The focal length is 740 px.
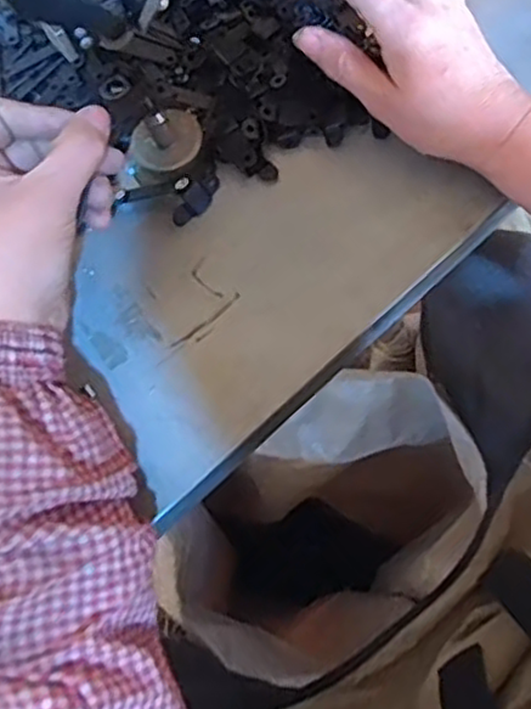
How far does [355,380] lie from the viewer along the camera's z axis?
2.165 feet

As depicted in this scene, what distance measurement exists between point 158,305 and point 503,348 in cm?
29.5

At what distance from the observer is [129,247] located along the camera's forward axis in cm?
40.8

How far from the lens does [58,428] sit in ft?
1.076

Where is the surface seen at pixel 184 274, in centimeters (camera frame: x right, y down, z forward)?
(-4.2, -4.6, 40.2)

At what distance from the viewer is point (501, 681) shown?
1.519ft

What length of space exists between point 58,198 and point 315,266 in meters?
0.135

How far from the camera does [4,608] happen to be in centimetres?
29.8

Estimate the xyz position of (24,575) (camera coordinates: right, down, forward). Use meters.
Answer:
(-0.083, 0.074, 0.299)

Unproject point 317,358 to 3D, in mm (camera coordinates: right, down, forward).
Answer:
(28, -1, 387)

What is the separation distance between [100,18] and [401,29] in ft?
0.470

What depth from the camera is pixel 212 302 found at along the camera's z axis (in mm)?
397

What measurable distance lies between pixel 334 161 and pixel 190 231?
9.0 cm

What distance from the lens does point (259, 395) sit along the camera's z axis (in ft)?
1.248

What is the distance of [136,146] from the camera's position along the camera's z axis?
16.21 inches

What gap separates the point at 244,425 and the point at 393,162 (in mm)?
162

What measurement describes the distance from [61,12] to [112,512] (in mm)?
204

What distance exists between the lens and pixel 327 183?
40.6 centimetres
